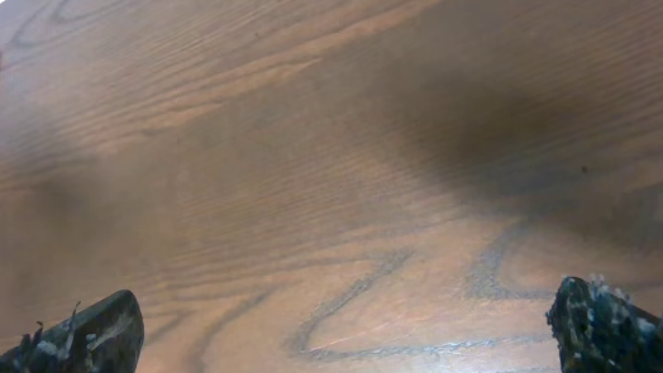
**The spot at (585, 269) closer than the spot at (309, 204)?**
Yes

**Please tell me whether the spot at (223, 226) or the spot at (602, 173) is farther from the camera.**
The spot at (223, 226)

**How far from the camera would you say the spot at (220, 23) is? [cm]**
Approx. 41 centimeters

**Estimate how far the spot at (602, 173) lies from the spot at (585, 269) in the physical scene. [cm]**
Approx. 6 centimeters

